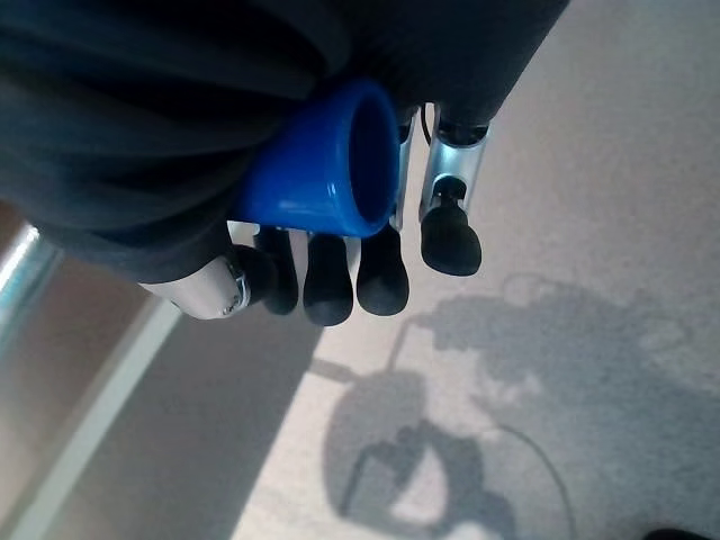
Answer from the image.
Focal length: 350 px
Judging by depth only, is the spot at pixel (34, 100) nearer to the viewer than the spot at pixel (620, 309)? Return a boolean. True
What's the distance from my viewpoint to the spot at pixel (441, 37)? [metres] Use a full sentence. The depth at the spot at pixel (441, 37) is 0.070 m.
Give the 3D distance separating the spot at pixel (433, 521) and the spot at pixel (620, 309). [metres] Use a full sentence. Between the spot at pixel (433, 521) and the spot at pixel (620, 309), the distance is 0.350 m.
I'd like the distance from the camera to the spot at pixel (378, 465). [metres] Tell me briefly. The spot at pixel (378, 465) sits 0.443 m from the camera.
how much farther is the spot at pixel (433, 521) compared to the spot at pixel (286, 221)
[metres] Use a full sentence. The depth of the spot at pixel (433, 521) exceeds that of the spot at pixel (286, 221) by 0.317 m.
